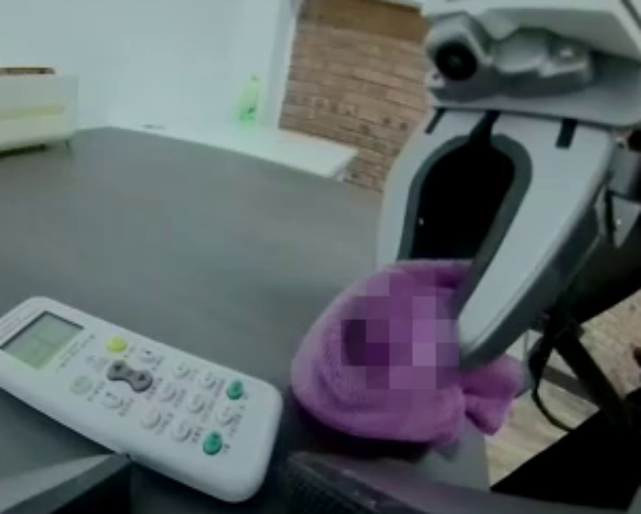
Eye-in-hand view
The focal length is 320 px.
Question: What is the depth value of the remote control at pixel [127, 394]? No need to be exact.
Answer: 88 millimeters.

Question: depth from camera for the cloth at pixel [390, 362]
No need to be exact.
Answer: 100 millimeters.

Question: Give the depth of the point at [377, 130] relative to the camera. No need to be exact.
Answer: 1556 millimeters.

